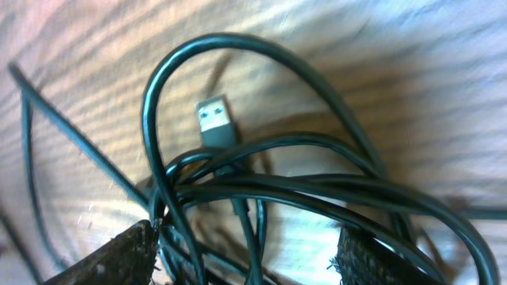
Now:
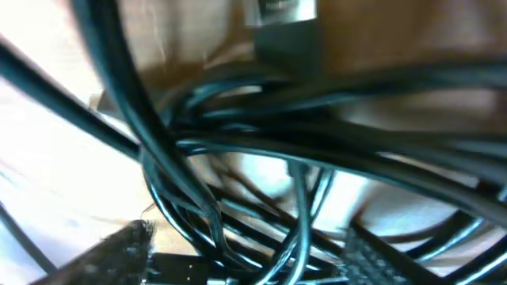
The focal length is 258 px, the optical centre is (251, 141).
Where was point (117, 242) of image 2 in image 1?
on the gripper
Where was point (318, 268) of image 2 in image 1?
out of view
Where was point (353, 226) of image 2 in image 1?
on the gripper
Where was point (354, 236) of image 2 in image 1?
on the gripper
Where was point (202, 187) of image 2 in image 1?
on the gripper
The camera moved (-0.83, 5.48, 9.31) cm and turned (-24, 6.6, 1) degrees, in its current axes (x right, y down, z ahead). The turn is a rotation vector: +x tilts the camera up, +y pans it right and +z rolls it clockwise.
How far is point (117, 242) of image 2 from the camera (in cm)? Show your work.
Match in image 1: it moves with the camera, so can't triangulate
Estimated depth ≈ 7.5 cm
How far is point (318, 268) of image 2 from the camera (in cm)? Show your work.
Match in image 1: out of view, so can't triangulate
Estimated depth ≈ 11.9 cm
